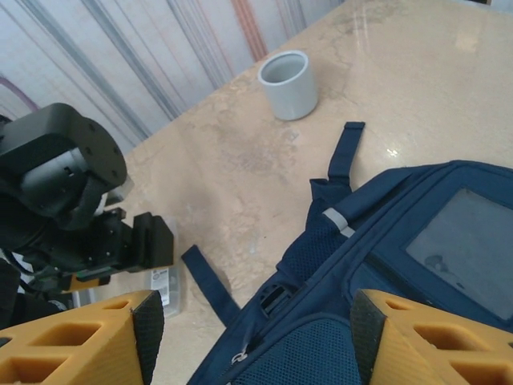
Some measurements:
(1) Is the backpack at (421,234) left or right of the gripper, and by how much?
Solution: 133 millimeters to the right
(2) Along the tool's up/down axis, how far is the grey cup from the gripper's pointing line?
Solution: 1 millimeter up
(3) Is the grey cup to your left, gripper-wise? Reply YES or NO.
Solution: NO
(4) Determine if the end effector, advanced 900 millimeters along its pointing direction, would still be short of the grey cup. Reply YES or NO.
Solution: NO
(5) The white label sideways from the fingers: how far?
Solution: 123 millimeters to the left
(6) How much approach distance remains between the fingertips and the backpack?
Solution: 147 millimeters
(7) How far in front of the end effector tip, along its axis, is the white label?
Solution: 230 millimeters
